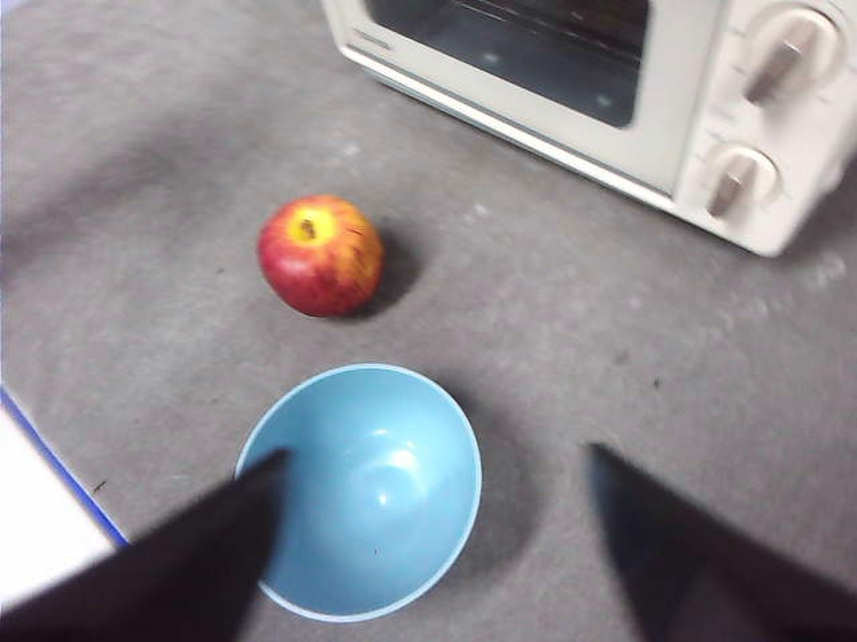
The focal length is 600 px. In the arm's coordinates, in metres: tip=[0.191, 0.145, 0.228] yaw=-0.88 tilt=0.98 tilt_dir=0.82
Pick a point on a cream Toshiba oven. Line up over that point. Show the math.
Cream Toshiba oven: pixel (630, 94)
Spot straight below the gripper: (520, 616)
Gap right in the image ≈ 0.085 m
Gap up in the image ≈ 0.244 m
Image right, in the arm's axes = (cos(yaw), sin(yaw)) = (cos(-0.88), sin(-0.88)) = (0.637, -0.771)
Image up, in the arm's axes = (-sin(yaw), cos(yaw)) = (0.771, 0.637)
Move = gap right · image right + gap up · image up = 0.085 · (0.637, -0.771) + 0.244 · (0.771, 0.637) = (0.242, 0.090) m
Goal = tip + move = (0.191, 0.145) + (0.242, 0.090) = (0.433, 0.235) m
Distance to move = √(0.242² + 0.090²) = 0.258 m
Lined up to begin with (within 0.02 m)? 0.258 ≥ 0.02, so no
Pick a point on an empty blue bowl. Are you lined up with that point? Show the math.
Empty blue bowl: pixel (363, 488)
Spot straight below the gripper: (520, 616)
Gap right in the image ≈ -0.081 m
Gap up in the image ≈ 0.064 m
Image right, in the arm's axes = (cos(yaw), sin(yaw)) = (cos(-0.88), sin(-0.88)) = (0.637, -0.771)
Image up, in the arm's axes = (-sin(yaw), cos(yaw)) = (0.771, 0.637)
Move = gap right · image right + gap up · image up = -0.081 · (0.637, -0.771) + 0.064 · (0.771, 0.637) = (-0.002, 0.103) m
Goal = tip + move = (0.191, 0.145) + (-0.002, 0.103) = (0.189, 0.248) m
Distance to move = √((-0.002)² + 0.103²) = 0.103 m
Lined up (within 0.02 m)? 0.103 ≥ 0.02, so no
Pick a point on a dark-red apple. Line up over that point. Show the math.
Dark-red apple: pixel (319, 256)
Spot straight below the gripper: (520, 616)
Gap right in the image ≈ -0.097 m
Gap up in the image ≈ 0.180 m
Image right, in the arm's axes = (cos(yaw), sin(yaw)) = (cos(-0.88), sin(-0.88)) = (0.637, -0.771)
Image up, in the arm's axes = (-sin(yaw), cos(yaw)) = (0.771, 0.637)
Move = gap right · image right + gap up · image up = -0.097 · (0.637, -0.771) + 0.180 · (0.771, 0.637) = (0.077, 0.189) m
Goal = tip + move = (0.191, 0.145) + (0.077, 0.189) = (0.268, 0.334) m
Distance to move = √(0.077² + 0.189²) = 0.204 m
Lined up to begin with (within 0.02 m)? 0.204 ≥ 0.02, so no
